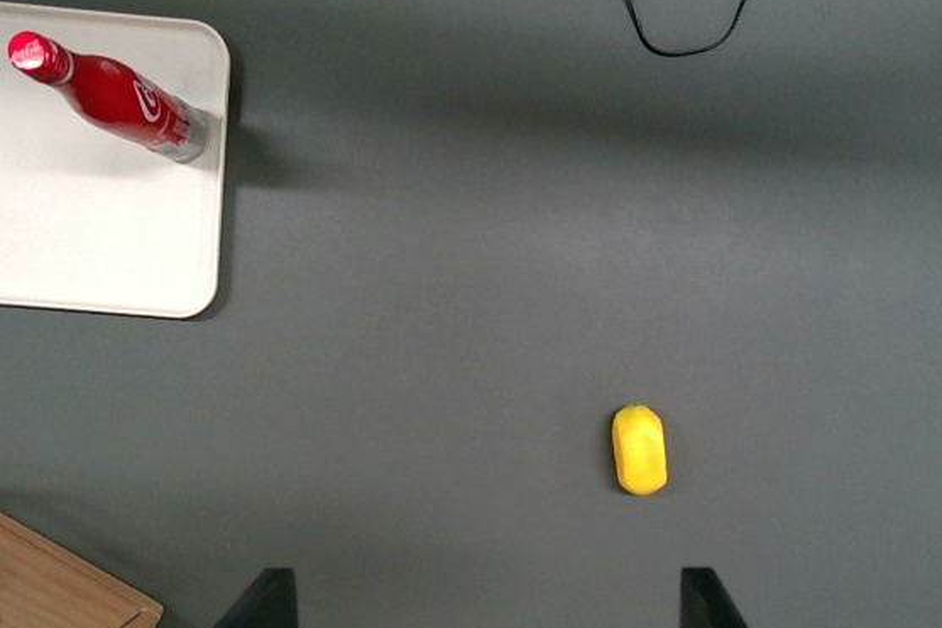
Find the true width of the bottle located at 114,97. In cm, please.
Approximately 4.9 cm
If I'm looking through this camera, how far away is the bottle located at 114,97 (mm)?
Approximately 463 mm
